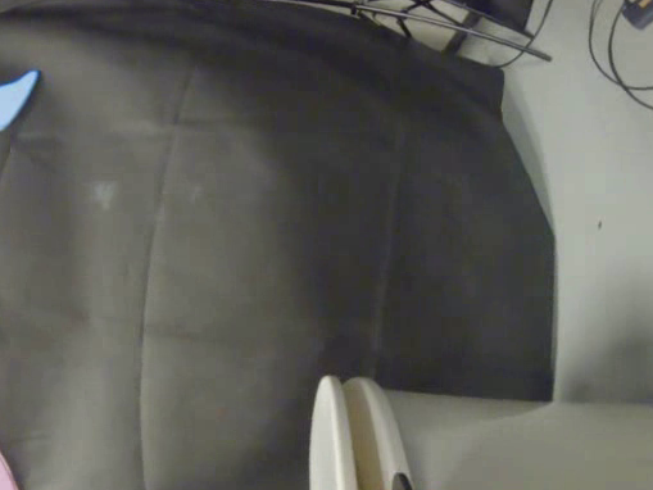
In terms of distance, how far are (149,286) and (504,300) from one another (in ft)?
1.567

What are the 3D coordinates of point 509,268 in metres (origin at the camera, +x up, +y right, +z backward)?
(-0.032, 0.249, -0.527)

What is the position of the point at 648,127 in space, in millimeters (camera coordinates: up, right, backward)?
(193, 376, -377)

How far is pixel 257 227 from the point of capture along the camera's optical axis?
0.528 meters

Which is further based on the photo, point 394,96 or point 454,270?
point 394,96

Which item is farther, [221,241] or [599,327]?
[221,241]

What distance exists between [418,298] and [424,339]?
61 millimetres

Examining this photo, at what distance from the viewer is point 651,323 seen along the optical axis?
0.331 metres

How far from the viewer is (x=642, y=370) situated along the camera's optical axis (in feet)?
1.069

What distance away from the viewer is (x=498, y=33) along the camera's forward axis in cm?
78.7

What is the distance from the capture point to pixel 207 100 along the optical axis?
0.566 m

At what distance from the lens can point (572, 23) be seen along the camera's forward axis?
0.552m

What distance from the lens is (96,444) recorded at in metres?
0.471

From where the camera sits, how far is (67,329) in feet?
1.651

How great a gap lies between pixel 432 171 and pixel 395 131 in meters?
0.088

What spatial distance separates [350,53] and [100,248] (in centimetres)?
51.5

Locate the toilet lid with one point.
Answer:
[357,448]

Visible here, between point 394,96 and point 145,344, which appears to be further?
point 394,96
